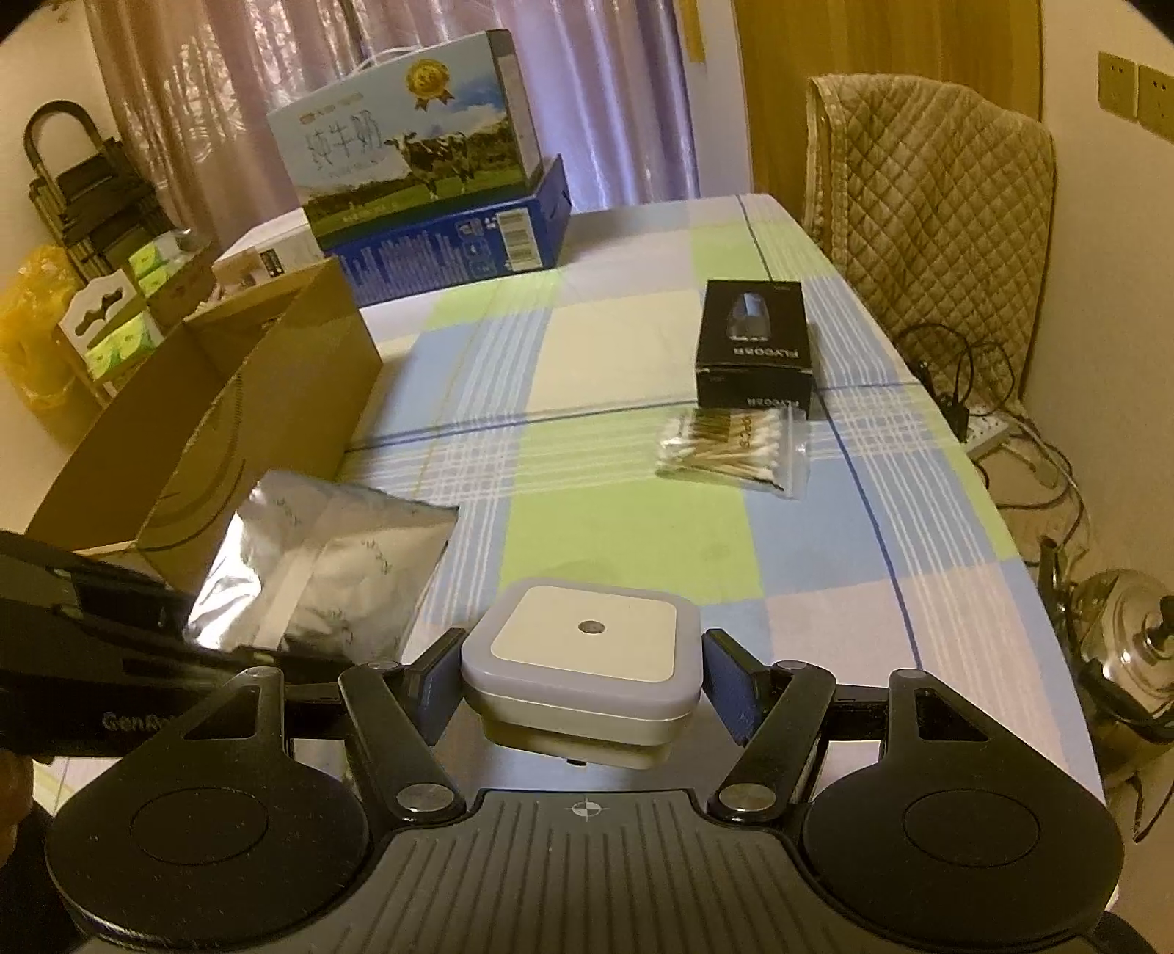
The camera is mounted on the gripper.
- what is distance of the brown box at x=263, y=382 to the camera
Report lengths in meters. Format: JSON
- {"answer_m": 0.323}
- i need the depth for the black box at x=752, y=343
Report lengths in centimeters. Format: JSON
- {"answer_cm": 35.8}
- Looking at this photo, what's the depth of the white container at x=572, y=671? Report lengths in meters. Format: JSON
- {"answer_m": 0.107}
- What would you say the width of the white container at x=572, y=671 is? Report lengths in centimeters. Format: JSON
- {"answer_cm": 4.9}
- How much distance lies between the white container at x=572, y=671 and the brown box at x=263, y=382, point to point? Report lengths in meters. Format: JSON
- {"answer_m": 0.328}
